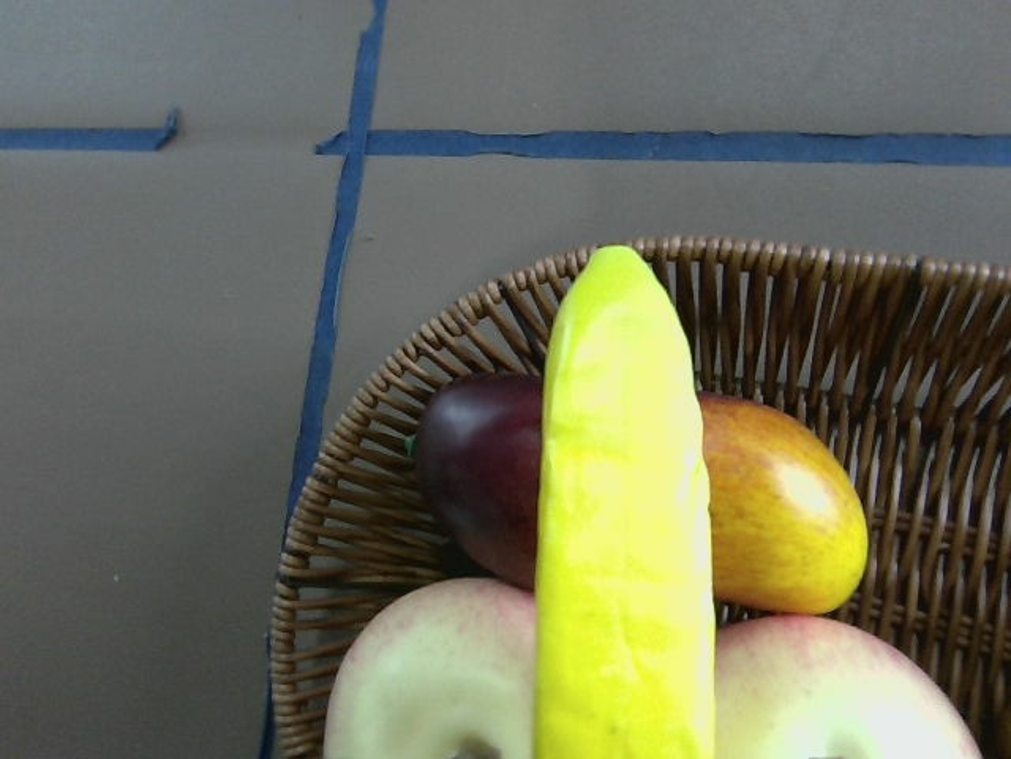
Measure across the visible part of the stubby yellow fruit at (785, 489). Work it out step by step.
Real size ≈ 4.8 cm
Edges: (780, 414), (795, 611)
Size in the image = √((795 - 780)² + (611 - 414)²) = 198 px
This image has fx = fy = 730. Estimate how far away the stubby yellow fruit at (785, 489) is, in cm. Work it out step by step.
Depth = focal length × real size / size in the image = 730 × 4.8 / 198 = 17.7 cm
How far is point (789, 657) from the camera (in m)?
0.163
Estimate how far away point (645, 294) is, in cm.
15.6
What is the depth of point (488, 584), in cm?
19.1
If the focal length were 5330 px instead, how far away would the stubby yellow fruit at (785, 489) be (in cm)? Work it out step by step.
Depth = focal length × real size / size in the image = 5330 × 4.8 / 198 = 129.2 cm
